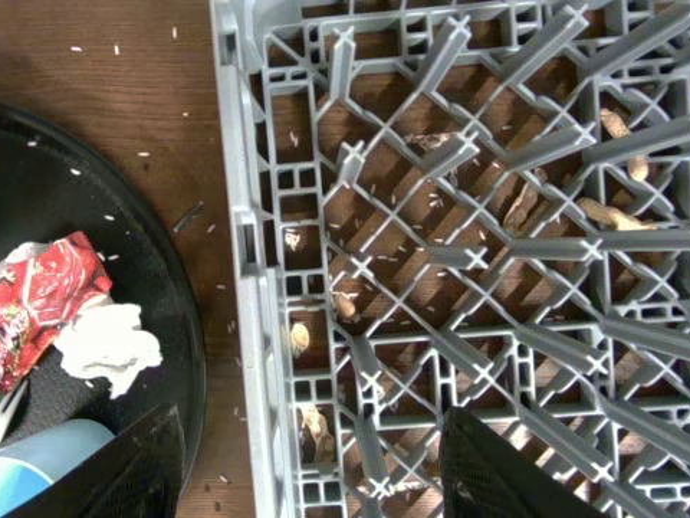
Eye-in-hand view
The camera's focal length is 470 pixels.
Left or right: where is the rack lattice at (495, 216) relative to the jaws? right
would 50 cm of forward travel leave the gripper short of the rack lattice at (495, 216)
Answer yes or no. no
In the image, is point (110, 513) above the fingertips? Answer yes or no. no
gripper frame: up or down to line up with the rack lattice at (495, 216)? down
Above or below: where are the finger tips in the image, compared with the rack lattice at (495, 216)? below
